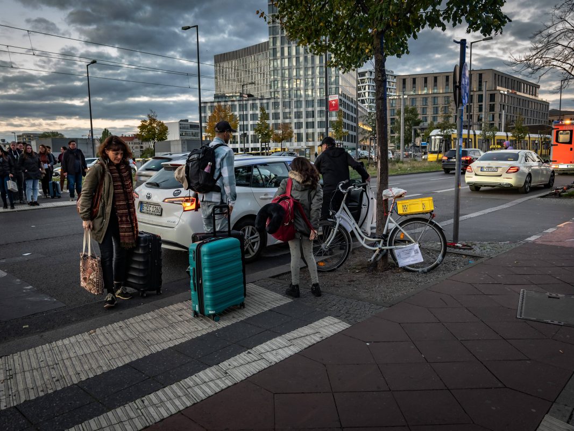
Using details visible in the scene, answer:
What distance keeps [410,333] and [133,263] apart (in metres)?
3.08

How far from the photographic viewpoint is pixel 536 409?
284 centimetres

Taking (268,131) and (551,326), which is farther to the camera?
(268,131)

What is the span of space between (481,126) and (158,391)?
75256mm

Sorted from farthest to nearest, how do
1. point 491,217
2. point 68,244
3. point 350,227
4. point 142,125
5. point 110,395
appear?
point 142,125 > point 491,217 > point 68,244 > point 350,227 > point 110,395

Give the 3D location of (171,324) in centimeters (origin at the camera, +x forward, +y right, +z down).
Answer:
(423, -110, 104)

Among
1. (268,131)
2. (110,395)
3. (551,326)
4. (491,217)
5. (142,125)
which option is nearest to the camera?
(110,395)

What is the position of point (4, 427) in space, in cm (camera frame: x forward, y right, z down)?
(265, -170, 127)

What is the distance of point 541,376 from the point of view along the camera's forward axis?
10.6ft

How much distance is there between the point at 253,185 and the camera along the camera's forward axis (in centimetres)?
689

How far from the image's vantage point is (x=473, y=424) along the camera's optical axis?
2.67m

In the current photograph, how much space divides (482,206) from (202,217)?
10.1 metres

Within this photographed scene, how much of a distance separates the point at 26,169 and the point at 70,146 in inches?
67.1

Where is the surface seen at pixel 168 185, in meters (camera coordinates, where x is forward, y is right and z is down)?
(6.39, -1.71, -0.43)

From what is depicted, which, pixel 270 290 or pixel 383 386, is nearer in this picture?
pixel 383 386

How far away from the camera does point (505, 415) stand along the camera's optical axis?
277 centimetres

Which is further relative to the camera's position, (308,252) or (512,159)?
(512,159)

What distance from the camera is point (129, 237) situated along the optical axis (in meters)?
4.76

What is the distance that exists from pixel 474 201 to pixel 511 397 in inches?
490

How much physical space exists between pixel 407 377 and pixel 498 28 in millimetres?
4625

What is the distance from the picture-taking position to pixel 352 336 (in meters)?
3.91

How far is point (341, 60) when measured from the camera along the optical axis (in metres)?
7.28

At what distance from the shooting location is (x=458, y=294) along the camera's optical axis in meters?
5.02
